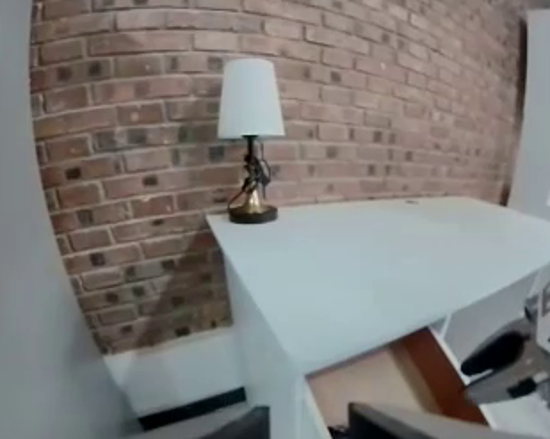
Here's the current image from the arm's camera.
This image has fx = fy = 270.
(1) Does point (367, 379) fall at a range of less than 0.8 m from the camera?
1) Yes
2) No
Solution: 1
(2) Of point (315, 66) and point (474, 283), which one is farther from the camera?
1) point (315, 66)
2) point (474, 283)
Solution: 1
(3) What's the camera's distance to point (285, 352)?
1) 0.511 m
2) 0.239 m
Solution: 2
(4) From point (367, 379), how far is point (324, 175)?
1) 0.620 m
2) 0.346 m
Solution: 1
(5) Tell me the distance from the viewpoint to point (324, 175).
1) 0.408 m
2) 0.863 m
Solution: 2
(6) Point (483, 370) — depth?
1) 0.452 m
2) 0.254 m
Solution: 2
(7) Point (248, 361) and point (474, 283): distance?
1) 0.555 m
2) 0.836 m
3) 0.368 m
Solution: 1
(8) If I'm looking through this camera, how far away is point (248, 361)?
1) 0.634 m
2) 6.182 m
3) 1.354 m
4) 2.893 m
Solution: 1
